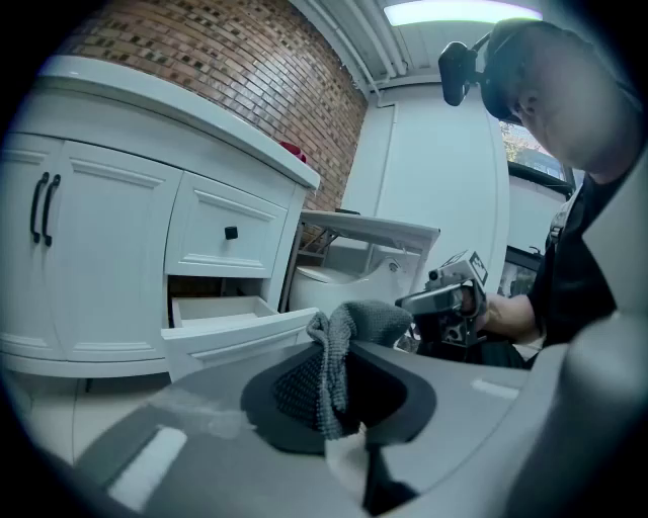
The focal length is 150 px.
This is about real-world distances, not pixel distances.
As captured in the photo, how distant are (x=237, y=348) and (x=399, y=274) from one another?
2.288ft

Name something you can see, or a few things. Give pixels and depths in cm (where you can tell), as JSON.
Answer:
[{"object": "cabinet", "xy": [102, 253]}, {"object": "cloth", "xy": [348, 333], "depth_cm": 10.1}]

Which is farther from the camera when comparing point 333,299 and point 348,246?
point 348,246

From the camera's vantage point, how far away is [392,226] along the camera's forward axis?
582mm

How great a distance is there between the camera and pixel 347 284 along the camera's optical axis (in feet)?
2.349

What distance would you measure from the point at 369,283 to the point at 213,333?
63.1 centimetres

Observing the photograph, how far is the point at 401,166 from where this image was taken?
113.1cm

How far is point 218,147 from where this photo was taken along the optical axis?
25.4cm

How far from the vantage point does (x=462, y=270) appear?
0.641 feet

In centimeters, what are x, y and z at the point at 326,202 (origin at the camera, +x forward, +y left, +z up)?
(128.1, 0.4, 51.3)

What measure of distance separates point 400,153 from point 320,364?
5.367ft

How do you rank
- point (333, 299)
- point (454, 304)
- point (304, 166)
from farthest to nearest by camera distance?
1. point (333, 299)
2. point (304, 166)
3. point (454, 304)

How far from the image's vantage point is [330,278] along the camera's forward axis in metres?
0.756

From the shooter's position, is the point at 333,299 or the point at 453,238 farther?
the point at 453,238

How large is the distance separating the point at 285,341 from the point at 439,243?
3.784 ft

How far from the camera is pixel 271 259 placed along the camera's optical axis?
456mm

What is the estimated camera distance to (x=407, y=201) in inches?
42.92

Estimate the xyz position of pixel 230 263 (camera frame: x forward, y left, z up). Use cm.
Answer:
(35.7, 25.0, -0.5)
